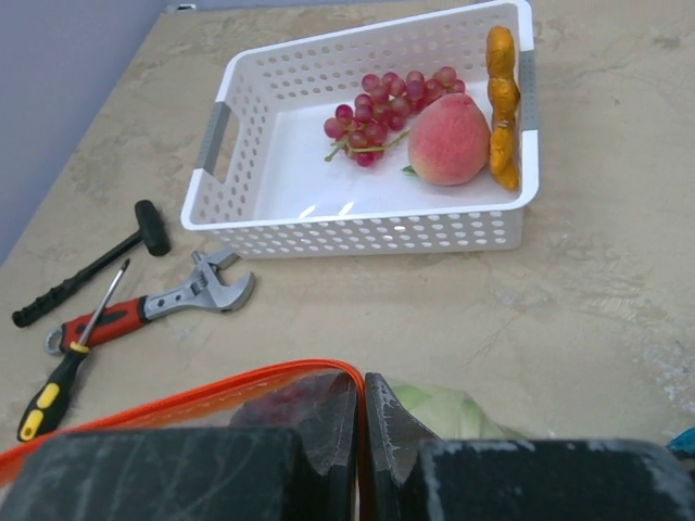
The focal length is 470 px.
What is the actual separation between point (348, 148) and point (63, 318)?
1.217ft

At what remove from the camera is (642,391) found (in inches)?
12.26

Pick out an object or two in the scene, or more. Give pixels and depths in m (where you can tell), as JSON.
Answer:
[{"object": "red-handled screwdriver", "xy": [74, 369], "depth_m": 0.480}, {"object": "zipper", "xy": [172, 410]}, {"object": "carrot", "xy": [501, 98], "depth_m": 0.348}, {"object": "wrench", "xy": [161, 302], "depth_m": 0.485}, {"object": "white basket", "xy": [356, 223], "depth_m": 0.368}]

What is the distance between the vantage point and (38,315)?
1.793 feet

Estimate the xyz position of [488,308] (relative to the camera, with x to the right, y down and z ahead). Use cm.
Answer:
(11.3, 3.9, 37.4)

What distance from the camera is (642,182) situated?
37.2 cm

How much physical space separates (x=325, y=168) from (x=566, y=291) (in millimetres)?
263

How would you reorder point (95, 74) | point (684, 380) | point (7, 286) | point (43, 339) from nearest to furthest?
point (684, 380)
point (43, 339)
point (7, 286)
point (95, 74)

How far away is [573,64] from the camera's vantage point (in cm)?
44.4

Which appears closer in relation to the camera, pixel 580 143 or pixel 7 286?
pixel 580 143

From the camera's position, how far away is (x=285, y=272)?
0.459 metres

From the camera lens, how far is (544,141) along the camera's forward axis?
1.380 feet

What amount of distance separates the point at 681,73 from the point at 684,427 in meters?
0.304

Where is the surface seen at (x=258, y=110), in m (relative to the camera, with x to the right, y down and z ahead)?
(-0.096, -0.163, 0.518)

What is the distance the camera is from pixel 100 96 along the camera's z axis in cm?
71.8

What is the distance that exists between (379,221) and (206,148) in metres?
0.193

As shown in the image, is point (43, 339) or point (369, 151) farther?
point (43, 339)

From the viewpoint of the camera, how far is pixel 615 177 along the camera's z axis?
382 millimetres
